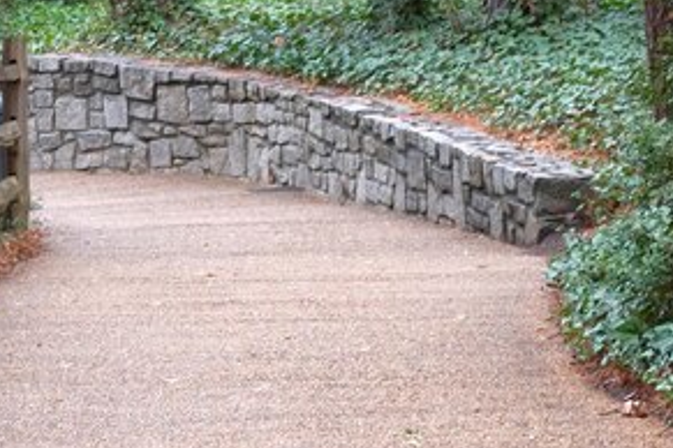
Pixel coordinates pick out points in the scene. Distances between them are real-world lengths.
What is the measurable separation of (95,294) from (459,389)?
353 cm

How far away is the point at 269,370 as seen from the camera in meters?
8.38

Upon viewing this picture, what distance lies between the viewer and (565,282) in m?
9.67

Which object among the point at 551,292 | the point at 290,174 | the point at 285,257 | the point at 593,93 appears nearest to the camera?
the point at 551,292

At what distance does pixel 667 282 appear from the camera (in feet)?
26.2

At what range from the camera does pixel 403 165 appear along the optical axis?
52.3 ft

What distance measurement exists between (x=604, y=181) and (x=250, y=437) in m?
2.72

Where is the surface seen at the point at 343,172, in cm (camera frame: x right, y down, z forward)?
(7, -51, 1782)

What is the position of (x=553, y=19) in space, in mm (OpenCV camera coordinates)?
(2222, -2094, 18776)

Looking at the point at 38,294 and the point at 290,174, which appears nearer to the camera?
the point at 38,294

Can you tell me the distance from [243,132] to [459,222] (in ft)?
21.1

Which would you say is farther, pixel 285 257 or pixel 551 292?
pixel 285 257

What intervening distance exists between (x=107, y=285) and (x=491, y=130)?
5561mm

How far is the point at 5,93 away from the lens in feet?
43.0

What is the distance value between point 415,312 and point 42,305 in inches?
84.2

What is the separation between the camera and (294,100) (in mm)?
19170

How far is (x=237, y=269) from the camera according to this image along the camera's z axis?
39.6 ft

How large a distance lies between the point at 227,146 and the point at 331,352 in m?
12.4

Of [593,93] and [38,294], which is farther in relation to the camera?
[593,93]

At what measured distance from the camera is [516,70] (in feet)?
55.9

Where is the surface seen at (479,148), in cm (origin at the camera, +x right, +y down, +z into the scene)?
(112, -59, 1437)

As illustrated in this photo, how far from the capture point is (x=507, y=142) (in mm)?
15082

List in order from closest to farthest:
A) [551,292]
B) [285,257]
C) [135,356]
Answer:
[135,356]
[551,292]
[285,257]
